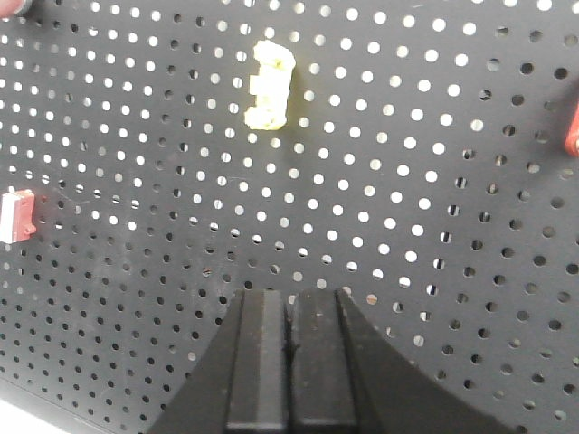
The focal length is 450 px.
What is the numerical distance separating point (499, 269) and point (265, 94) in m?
0.17

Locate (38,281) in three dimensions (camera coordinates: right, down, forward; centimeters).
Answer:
(-20.4, 6.5, 36.8)

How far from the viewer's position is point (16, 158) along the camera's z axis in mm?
360

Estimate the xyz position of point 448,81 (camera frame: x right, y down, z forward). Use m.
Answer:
(0.088, -0.067, 0.251)

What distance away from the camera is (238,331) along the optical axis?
0.09m

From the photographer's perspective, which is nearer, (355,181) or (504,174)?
(504,174)

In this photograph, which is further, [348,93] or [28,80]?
[28,80]

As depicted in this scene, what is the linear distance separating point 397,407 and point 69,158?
1.114 feet

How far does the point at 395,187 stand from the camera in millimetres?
267

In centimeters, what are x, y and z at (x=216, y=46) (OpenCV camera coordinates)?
(-4.8, -10.2, 29.5)

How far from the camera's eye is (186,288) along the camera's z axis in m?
0.32

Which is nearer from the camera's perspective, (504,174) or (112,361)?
(504,174)

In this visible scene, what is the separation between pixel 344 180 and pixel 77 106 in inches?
8.19

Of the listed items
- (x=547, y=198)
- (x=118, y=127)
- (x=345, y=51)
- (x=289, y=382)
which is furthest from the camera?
(x=118, y=127)

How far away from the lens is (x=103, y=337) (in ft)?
1.16

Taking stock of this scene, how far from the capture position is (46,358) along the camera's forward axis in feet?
1.23

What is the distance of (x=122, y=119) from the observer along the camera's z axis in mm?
324

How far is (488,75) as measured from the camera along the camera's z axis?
0.24 m

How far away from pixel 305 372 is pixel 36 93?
13.71 inches

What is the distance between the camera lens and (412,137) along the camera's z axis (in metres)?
0.26

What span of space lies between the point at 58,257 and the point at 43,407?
0.436 ft

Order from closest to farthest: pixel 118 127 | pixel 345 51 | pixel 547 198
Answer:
pixel 547 198 → pixel 345 51 → pixel 118 127

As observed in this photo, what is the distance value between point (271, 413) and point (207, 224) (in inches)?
9.73
